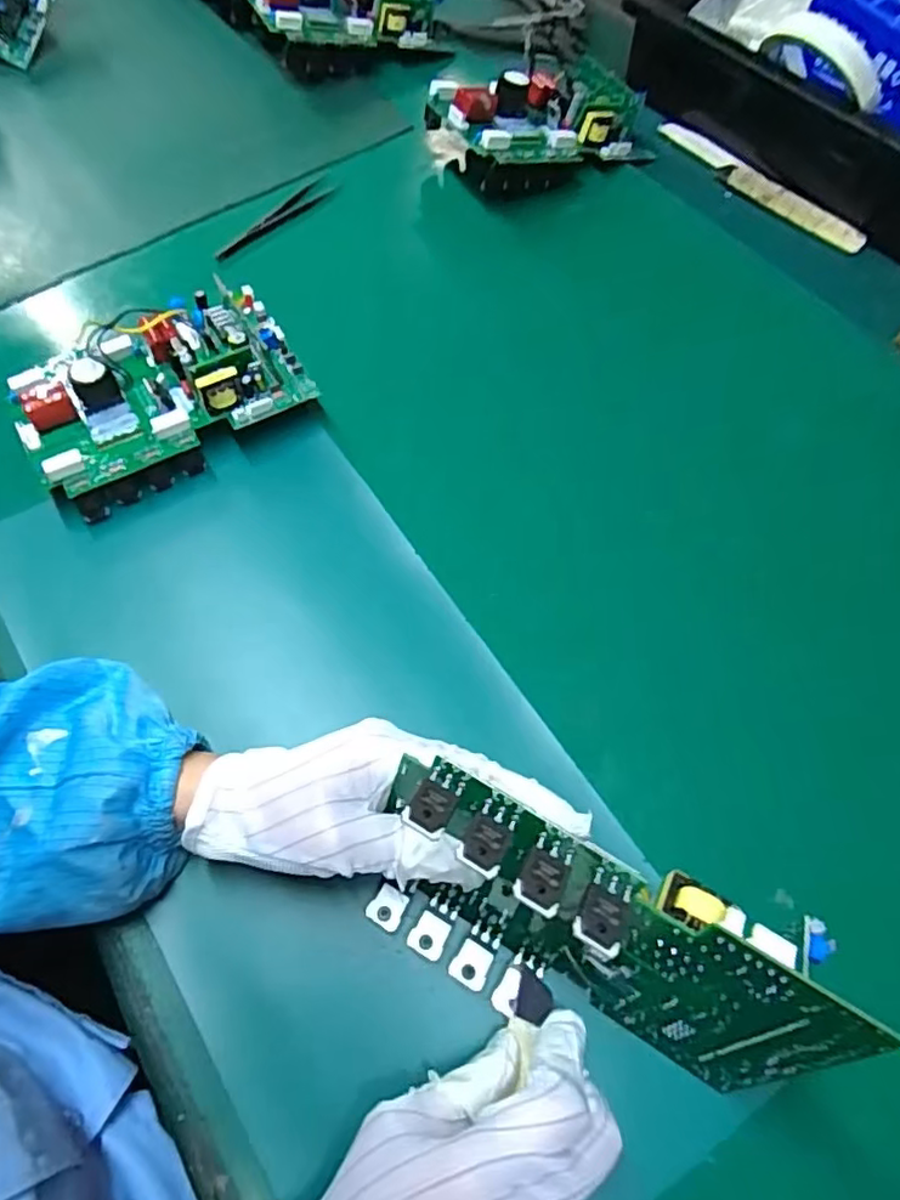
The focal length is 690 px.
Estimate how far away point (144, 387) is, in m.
0.418
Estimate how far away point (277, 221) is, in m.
0.552
